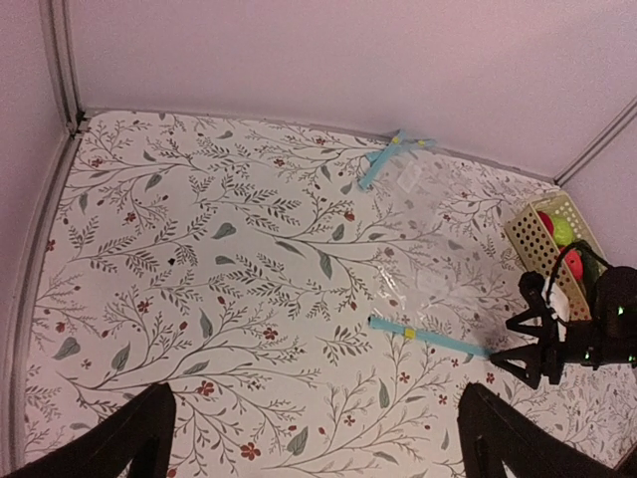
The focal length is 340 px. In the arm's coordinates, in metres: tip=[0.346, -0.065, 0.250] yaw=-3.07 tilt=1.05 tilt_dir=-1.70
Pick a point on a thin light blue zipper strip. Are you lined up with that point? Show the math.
Thin light blue zipper strip: at (376, 323)
Where the gripper would land if lowered straight down: (235, 419)
Gap right in the image ≈ 0.160 m
Gap up in the image ≈ 0.118 m
Image right, in the arm's axes = (cos(yaw), sin(yaw)) = (cos(-3.07), sin(-3.07)) = (-0.997, -0.072)
Image up, in the arm's axes = (-sin(yaw), cos(yaw)) = (0.072, -0.997)
Move = gap right × image right + gap up × image up = 0.160 × (-0.997, -0.072) + 0.118 × (0.072, -0.997) = (-0.151, -0.129) m
New position = tip + move = (0.346, -0.065) + (-0.151, -0.129) = (0.195, -0.194) m
Distance to move = √((-0.151)² + (-0.129)²) = 0.199 m
Lined up (within 0.02 m)? 0.199 ≥ 0.02, so no
